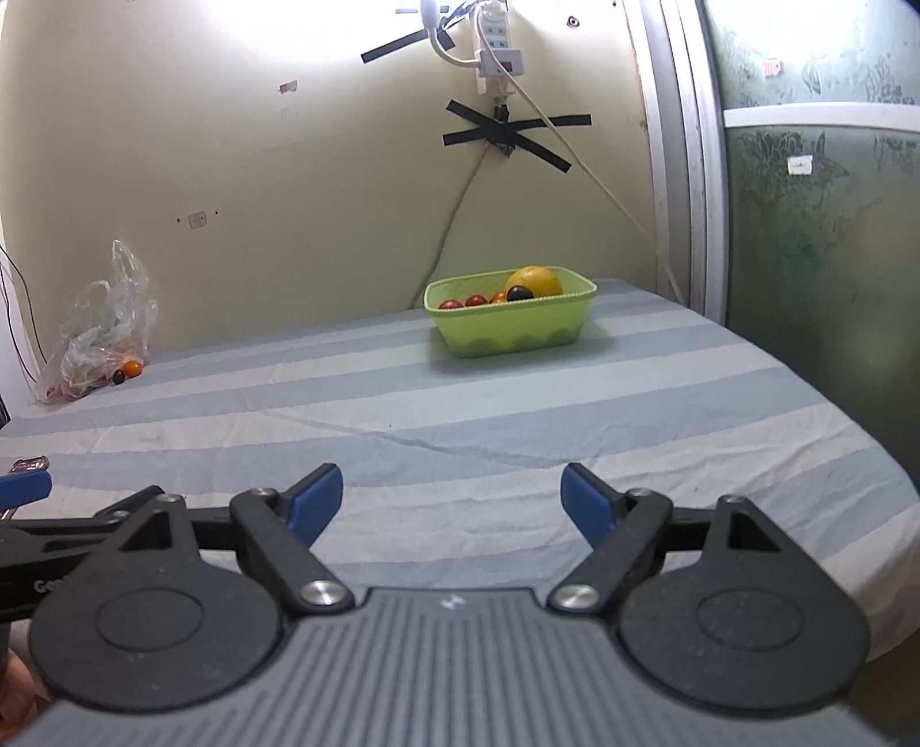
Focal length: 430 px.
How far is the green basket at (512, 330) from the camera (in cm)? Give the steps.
Actual size ~ 15.8 cm
Opposite edges: (433, 320), (593, 300)
Apparent size = sqrt((593 - 433)**2 + (320 - 300)**2) = 161 px
Distance = focal length * actual size / apparent size = 430 * 15.8 / 161 = 42.2 cm
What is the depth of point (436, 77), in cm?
54.0
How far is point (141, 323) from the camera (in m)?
0.614
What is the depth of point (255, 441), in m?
0.335
